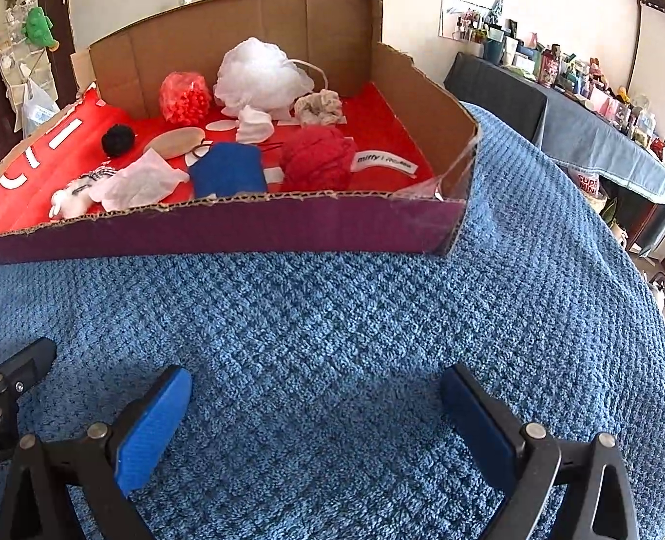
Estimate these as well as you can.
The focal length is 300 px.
Operator: How far off is the blue cloth at (x=228, y=171) from whoever took this picture in m?
Robot: Around 0.163 meters.
Operator: For this photo, is the beige scrunchie at (x=321, y=107) or the blue towel at (x=340, y=334) closer to the camera?
Robot: The closer one is the blue towel.
Operator: How far is the black pom at (x=117, y=139) from where the picture was taken in m?
Robot: Roughly 0.212 meters from the viewpoint.
